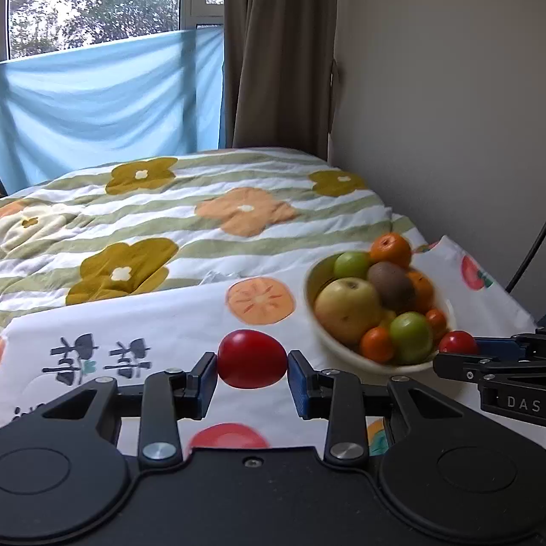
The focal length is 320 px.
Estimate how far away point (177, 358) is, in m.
0.324
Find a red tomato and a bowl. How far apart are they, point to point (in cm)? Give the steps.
Red tomato: pixel (252, 360), depth ~ 14.0 cm
Bowl: pixel (319, 275), depth ~ 39.7 cm
Offset across the image ~ 9.6 cm
Depth offset = 39.7 - 14.0 = 25.7 cm
Total distance = sqrt(offset across the image**2 + depth offset**2) = sqrt(9.6**2 + 25.7**2) = 27.4 cm
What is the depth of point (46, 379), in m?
0.285
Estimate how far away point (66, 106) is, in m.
1.121
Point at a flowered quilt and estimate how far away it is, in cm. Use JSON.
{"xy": [136, 227], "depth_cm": 83.5}
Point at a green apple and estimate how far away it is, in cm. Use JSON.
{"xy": [411, 335], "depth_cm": 29.2}
